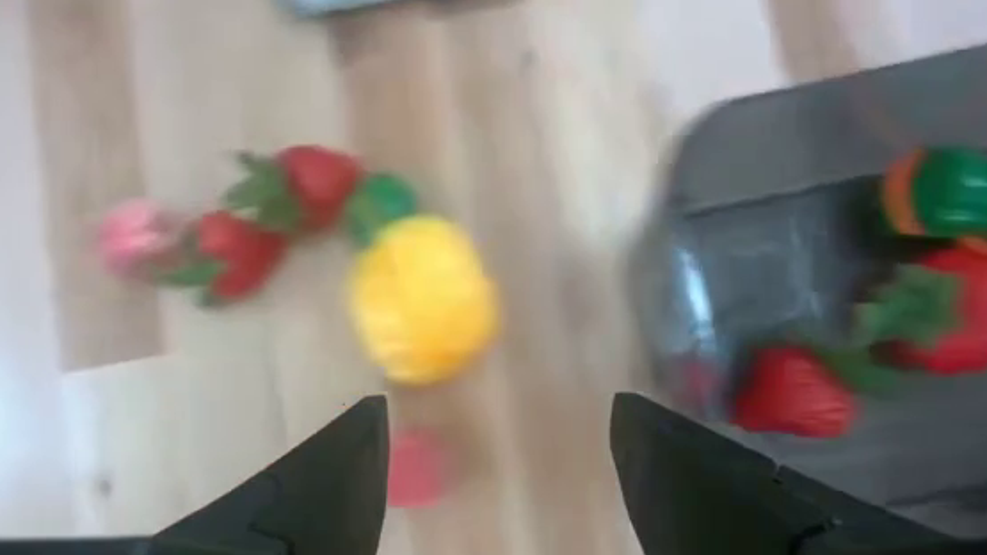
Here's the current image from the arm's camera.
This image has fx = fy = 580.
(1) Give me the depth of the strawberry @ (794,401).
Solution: 15.3 centimetres
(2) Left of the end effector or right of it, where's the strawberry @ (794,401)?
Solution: right
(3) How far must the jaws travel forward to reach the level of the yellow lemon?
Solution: 8.0 centimetres
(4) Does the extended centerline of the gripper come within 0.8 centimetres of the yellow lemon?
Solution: no
